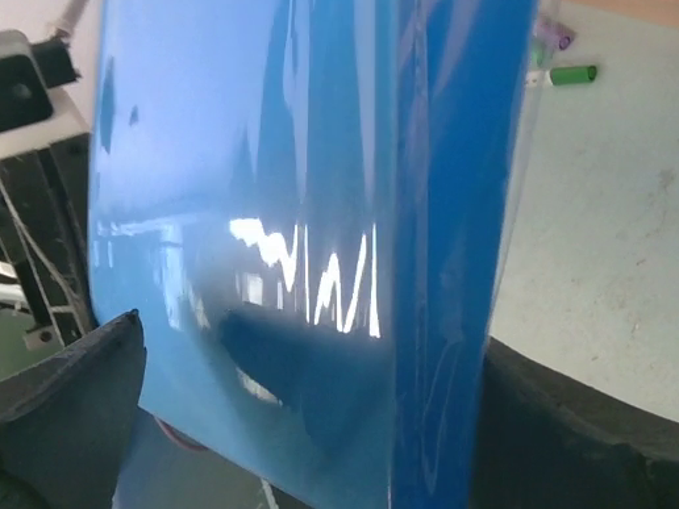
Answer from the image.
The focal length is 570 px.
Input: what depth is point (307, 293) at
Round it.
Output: 12 cm
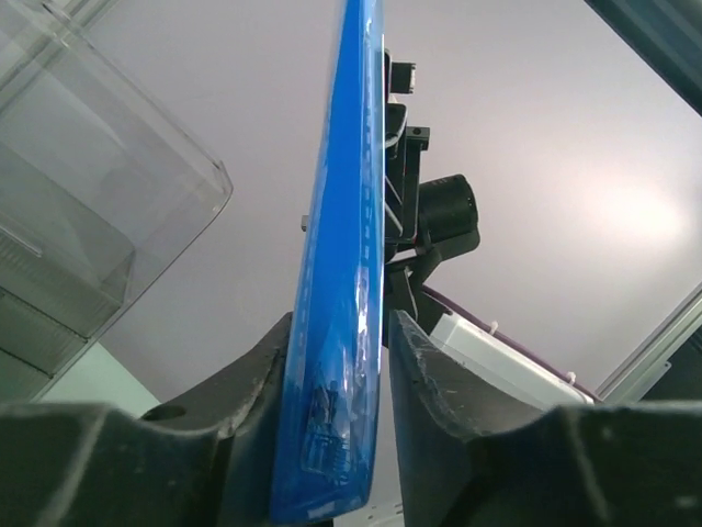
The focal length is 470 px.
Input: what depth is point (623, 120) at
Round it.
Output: 75 cm
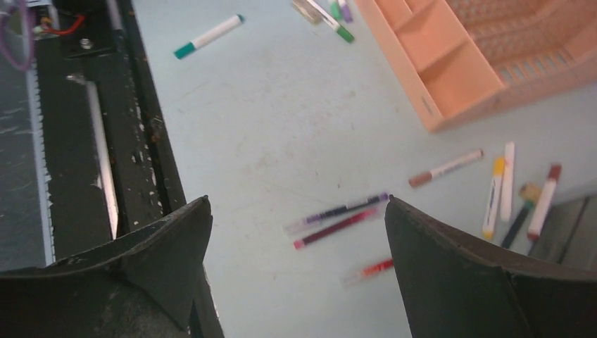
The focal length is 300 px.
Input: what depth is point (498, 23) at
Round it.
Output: 53 cm
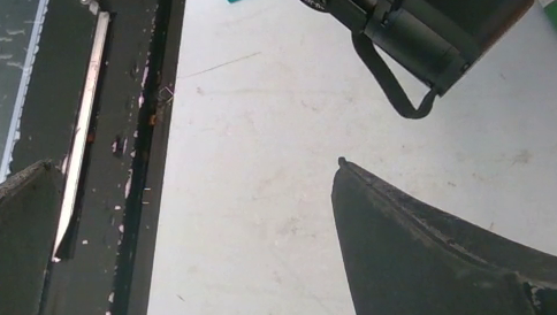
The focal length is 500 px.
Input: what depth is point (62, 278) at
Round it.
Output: 39 cm
